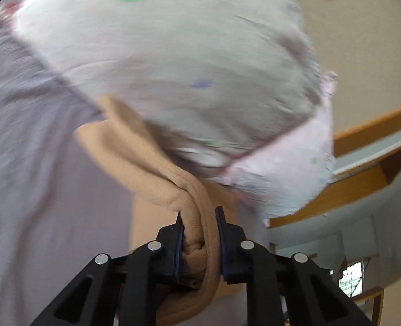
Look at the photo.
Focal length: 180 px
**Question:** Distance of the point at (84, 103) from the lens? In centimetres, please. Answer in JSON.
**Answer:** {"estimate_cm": 18.2}

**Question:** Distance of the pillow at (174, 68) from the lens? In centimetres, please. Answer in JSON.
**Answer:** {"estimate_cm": 16.9}

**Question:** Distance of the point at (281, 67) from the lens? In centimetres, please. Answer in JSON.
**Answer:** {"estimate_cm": 19.1}

